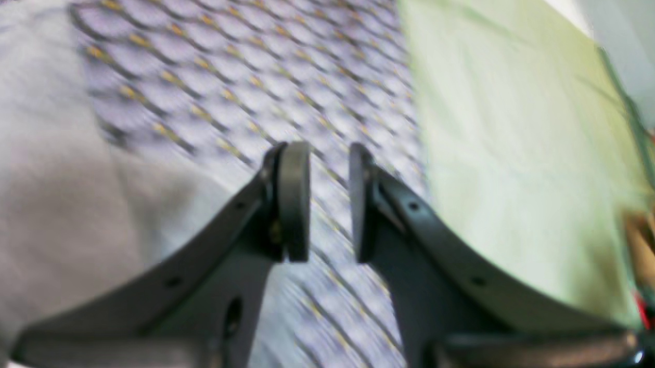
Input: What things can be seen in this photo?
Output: Gripper fingers, patterned fabric, grey cloth, pale green cloth
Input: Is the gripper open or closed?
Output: Open
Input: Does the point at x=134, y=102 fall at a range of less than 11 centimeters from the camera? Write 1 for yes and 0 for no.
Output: 0
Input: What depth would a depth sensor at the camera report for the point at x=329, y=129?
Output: roughly 24.5 centimeters
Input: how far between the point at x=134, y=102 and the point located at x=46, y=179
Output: roughly 6.4 centimeters
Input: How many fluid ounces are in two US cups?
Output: Two US cups hold 16 US fluid ounces.
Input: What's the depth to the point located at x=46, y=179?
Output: roughly 15.0 centimeters
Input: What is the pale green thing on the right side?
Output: A piece of cloth or fabric
